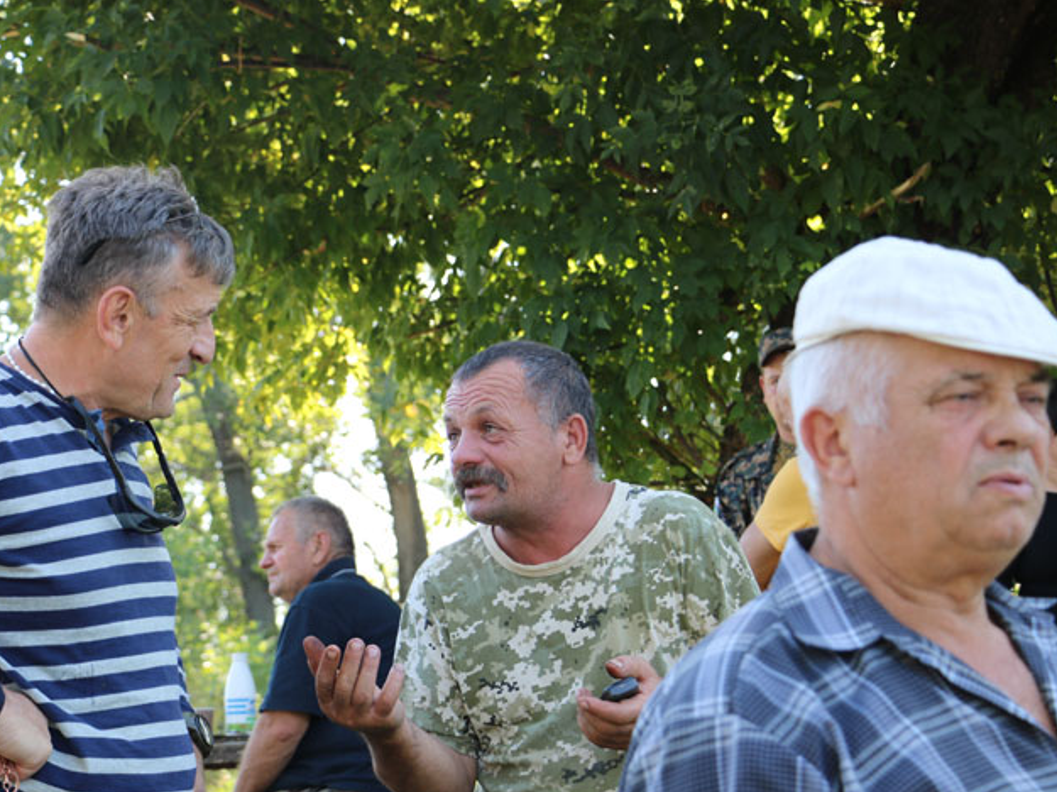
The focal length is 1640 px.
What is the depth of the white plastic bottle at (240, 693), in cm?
789.1
